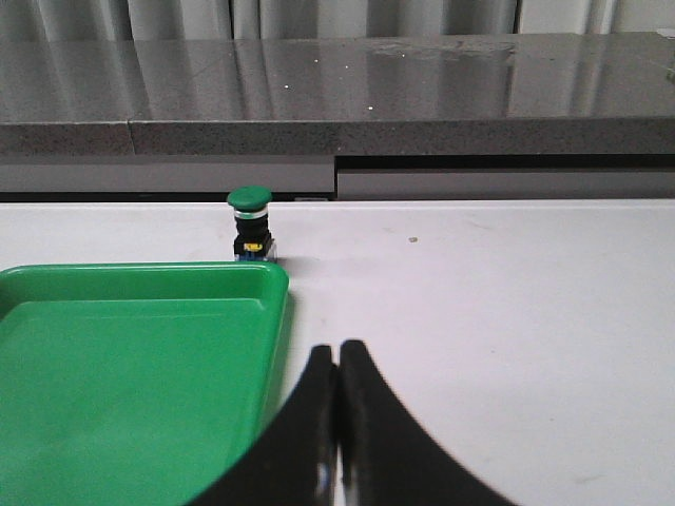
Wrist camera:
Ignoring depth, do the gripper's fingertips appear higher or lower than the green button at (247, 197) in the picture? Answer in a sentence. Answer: The gripper's fingertips are lower in the picture.
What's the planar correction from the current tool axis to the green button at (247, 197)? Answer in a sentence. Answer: It's 0.079 m left and 0.048 m down.
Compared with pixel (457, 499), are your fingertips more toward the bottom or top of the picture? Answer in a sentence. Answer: The fingertips are nearer the top of the picture than pixel (457, 499).
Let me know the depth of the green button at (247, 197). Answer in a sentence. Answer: Its depth is about 0.437 m.
